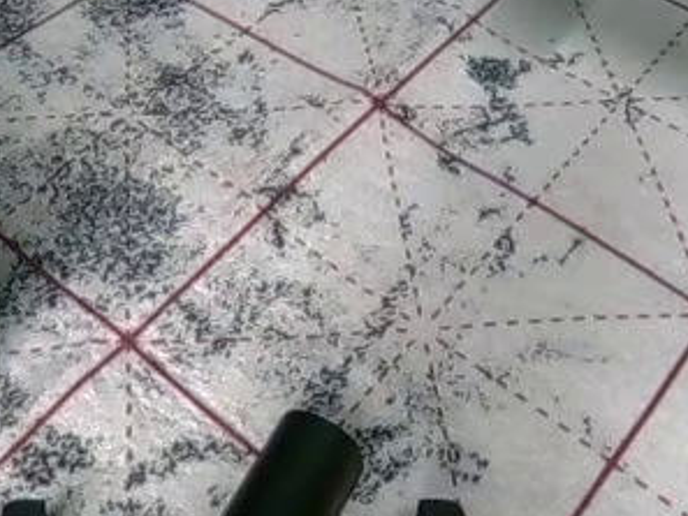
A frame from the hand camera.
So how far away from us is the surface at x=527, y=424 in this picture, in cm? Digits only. 21
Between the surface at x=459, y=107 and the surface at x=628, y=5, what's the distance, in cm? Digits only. 7
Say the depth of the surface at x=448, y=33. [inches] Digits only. 11
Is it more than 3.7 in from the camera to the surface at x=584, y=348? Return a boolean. True
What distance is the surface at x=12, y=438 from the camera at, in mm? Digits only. 194
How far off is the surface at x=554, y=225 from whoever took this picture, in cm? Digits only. 24
